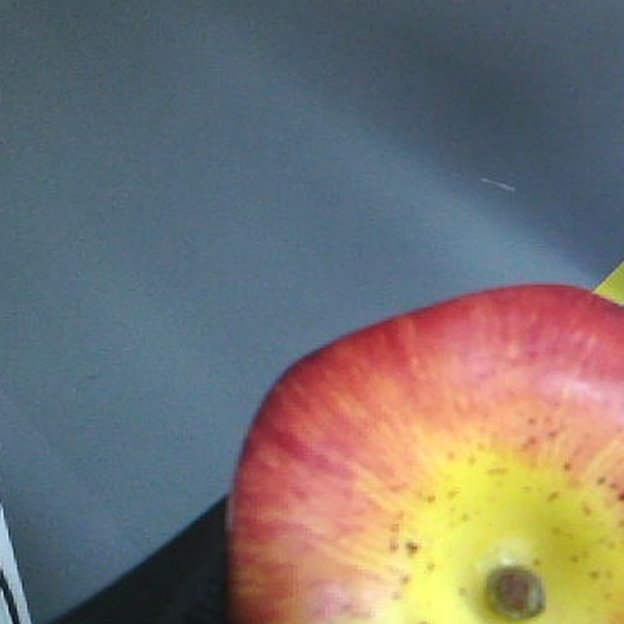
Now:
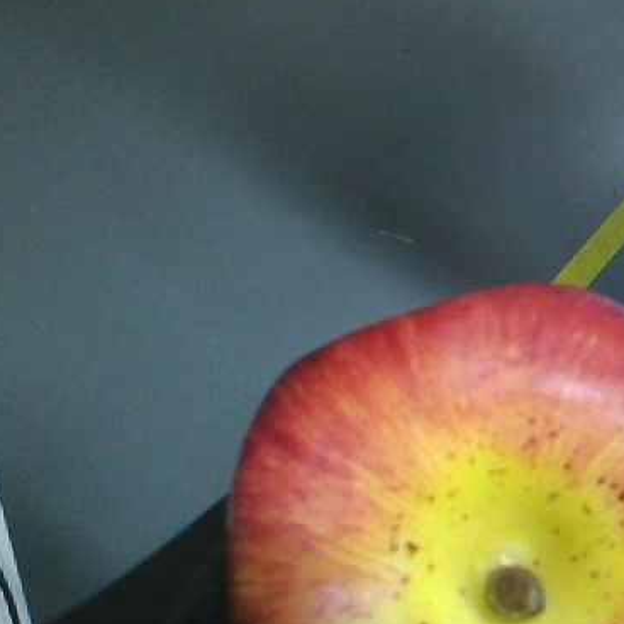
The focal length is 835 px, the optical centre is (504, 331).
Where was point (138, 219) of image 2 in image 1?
[248, 152]
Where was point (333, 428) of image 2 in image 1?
moved
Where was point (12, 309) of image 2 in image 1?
[127, 229]
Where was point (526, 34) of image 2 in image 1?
out of view
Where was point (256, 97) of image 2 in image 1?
[363, 43]
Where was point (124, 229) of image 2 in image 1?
[235, 161]
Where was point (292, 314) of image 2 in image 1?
[396, 249]
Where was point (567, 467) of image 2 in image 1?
moved
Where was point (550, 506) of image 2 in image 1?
moved
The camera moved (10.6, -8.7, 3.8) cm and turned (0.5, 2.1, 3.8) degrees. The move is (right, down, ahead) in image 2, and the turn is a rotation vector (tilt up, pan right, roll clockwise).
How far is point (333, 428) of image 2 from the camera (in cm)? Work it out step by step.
Same point in image 1: it moved, so can't triangulate
Estimated depth ~ 9.5 cm
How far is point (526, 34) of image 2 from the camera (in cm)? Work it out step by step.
Same point in image 1: out of view, so can't triangulate
Estimated depth ~ 171.4 cm
